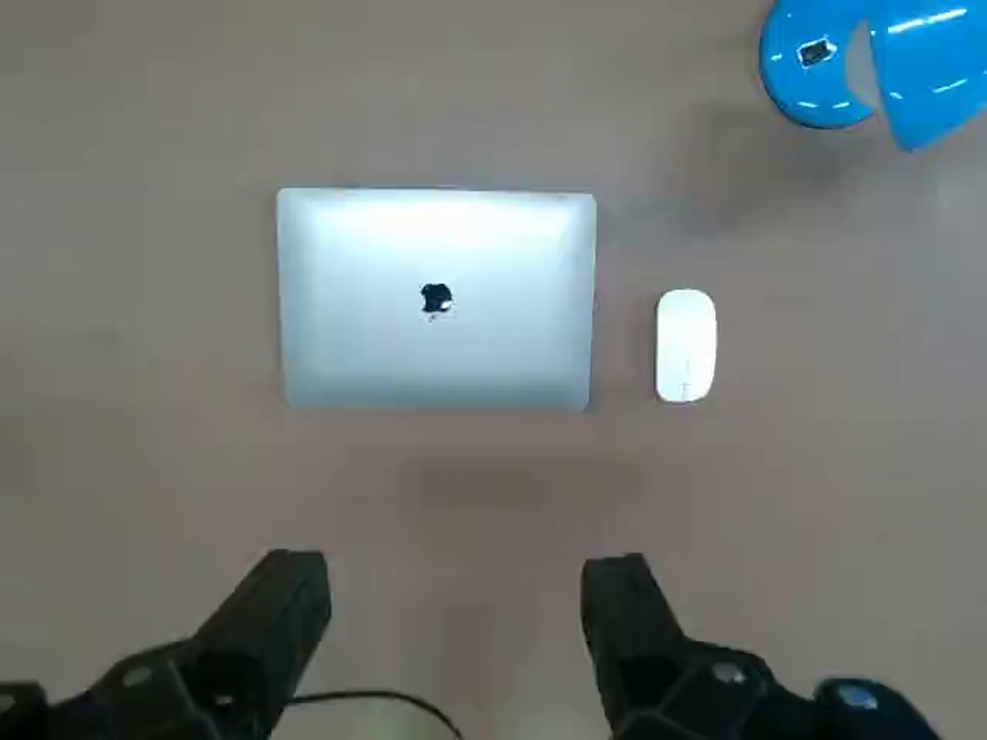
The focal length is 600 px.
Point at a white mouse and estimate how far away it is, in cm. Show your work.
Location: (685, 344)
Opposite edges: (686, 289), (686, 403)
Apparent span = 403 - 289 = 114 px
True span: about 11.4 cm
Depth = focal length * true span / apparent span = 600 * 11.4 / 114 = 60.0 cm
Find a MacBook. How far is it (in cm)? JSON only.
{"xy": [437, 301], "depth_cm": 58.2}
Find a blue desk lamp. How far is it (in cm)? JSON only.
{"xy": [824, 60], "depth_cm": 54.4}
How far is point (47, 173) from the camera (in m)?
0.562
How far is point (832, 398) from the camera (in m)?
0.614
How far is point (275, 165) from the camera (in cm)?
56.5
